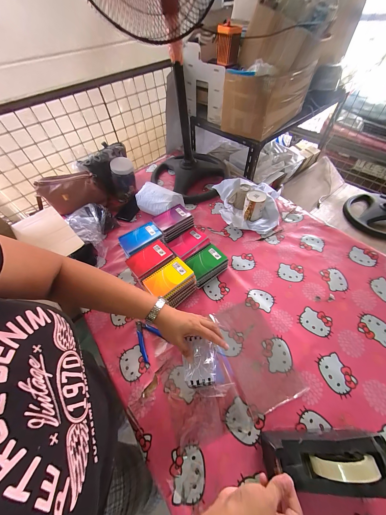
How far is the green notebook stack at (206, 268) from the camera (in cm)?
65.9
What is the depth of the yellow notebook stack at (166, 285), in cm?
59.5
